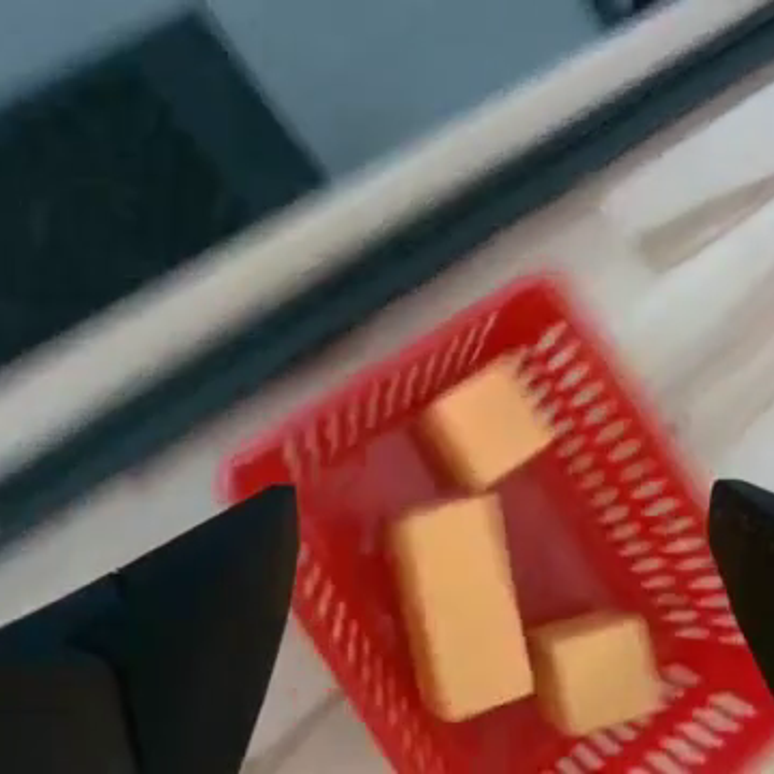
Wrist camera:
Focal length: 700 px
[request] the block at (465, 633) how wide
Tell me briefly.
[reply] Looks like 3.3 centimeters.
[request] Distance of the block at (465, 633) from the lens? Answer in a sentence.
[reply] The camera is 20.4 centimeters from the block at (465, 633).
